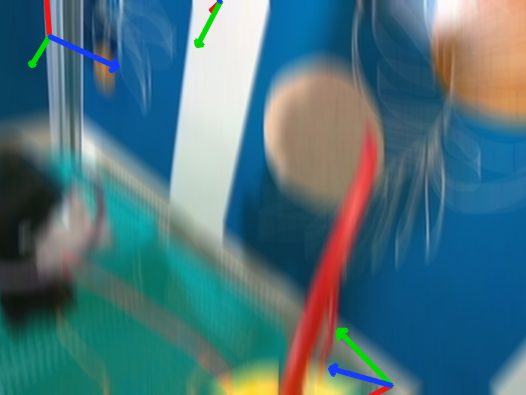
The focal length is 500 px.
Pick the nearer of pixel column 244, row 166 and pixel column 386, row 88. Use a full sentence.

Depth-wise, of pixel column 244, row 166 and pixel column 386, row 88, the nearer is pixel column 386, row 88.

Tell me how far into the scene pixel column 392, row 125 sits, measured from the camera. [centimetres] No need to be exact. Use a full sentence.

In camera coordinates, pixel column 392, row 125 has a depth of 51 cm.

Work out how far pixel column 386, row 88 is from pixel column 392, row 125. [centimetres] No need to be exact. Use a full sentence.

The distance separating pixel column 386, row 88 and pixel column 392, row 125 is roughly 4 cm.

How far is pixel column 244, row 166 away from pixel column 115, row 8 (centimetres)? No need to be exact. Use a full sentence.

A string stretched from pixel column 244, row 166 to pixel column 115, row 8 would measure 32 cm.

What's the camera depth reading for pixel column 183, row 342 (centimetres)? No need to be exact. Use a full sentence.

In this image, the depth of pixel column 183, row 342 is roughly 73 cm.

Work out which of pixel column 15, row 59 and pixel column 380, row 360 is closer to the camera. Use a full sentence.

Comparing how far pixel column 15, row 59 and pixel column 380, row 360 are from the camera, the nearer is pixel column 380, row 360.

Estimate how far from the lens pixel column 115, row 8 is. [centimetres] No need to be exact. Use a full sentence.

The estimated depth of pixel column 115, row 8 from the camera is 76 cm.

